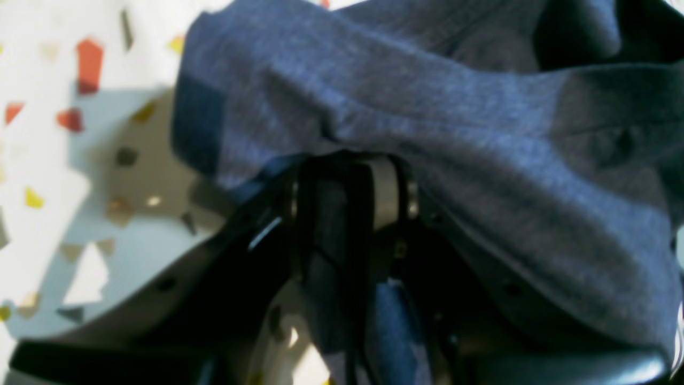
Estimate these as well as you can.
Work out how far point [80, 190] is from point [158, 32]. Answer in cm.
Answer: 6.3 centimetres
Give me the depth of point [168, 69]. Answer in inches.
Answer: 4.2 inches
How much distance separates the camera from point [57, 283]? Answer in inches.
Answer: 3.8 inches
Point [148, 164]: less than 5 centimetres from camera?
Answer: no
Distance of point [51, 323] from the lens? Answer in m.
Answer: 0.095 metres
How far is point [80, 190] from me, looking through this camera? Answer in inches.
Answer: 3.9 inches
